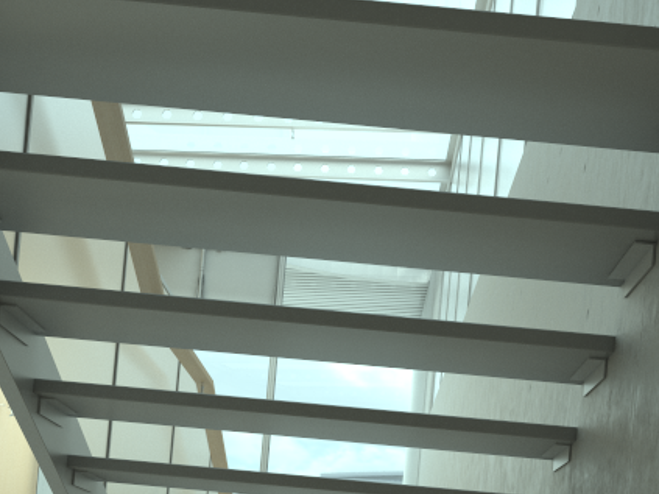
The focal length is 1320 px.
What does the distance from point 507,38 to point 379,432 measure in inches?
67.1

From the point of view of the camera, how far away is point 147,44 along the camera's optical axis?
2581 mm

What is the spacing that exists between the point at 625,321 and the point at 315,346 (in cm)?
83

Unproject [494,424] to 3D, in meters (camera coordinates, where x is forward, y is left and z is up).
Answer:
(3.66, -0.46, -0.48)

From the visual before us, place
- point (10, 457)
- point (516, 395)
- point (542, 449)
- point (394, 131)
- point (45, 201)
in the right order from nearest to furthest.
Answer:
point (45, 201), point (542, 449), point (516, 395), point (394, 131), point (10, 457)

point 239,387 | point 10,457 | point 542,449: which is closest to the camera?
point 542,449

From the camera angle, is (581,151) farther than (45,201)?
Yes

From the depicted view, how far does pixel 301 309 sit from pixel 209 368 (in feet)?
44.6

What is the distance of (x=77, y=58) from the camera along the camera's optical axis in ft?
8.79

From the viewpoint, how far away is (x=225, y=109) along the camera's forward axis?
112 inches

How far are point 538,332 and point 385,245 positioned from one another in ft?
1.46

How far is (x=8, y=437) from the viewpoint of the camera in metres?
15.1

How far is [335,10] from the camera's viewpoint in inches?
94.5

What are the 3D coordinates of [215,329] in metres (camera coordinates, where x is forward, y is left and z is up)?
(3.43, 0.29, -0.21)

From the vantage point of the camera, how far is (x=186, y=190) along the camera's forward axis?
286 cm

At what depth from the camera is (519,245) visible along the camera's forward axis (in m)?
3.00

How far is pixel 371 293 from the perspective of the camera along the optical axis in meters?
16.9

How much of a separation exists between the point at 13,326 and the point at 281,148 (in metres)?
11.9

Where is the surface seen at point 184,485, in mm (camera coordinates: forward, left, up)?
(4434, 492, -791)

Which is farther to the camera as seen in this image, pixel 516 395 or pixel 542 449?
pixel 516 395

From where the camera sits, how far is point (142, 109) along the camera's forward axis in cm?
1395

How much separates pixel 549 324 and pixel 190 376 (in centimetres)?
228
